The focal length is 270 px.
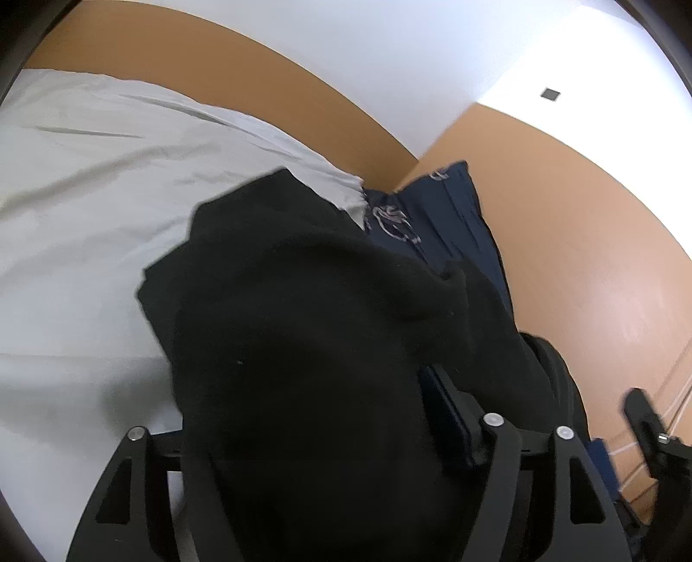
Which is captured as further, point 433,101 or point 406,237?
point 433,101

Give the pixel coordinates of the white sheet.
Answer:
(87, 195)

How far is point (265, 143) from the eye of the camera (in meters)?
0.49

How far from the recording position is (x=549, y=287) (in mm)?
429

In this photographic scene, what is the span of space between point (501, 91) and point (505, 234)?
555mm

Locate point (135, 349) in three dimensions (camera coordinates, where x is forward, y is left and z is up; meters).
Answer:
(0.113, 0.120, -0.031)

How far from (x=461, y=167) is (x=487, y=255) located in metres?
0.29

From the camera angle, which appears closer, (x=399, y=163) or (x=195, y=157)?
(x=195, y=157)

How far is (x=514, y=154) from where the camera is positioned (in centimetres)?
52.9

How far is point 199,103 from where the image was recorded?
1.376 ft

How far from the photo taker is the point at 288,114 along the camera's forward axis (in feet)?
1.75

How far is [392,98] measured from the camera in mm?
582

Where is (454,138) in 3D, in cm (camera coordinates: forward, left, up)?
(67.5, -33.6, 49.0)

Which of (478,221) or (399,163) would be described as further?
(399,163)

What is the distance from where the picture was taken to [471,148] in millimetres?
627

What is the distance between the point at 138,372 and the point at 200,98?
2.056 ft

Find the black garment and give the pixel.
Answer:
(303, 346)

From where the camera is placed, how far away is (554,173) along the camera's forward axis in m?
0.45

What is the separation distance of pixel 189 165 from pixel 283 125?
14.81 inches
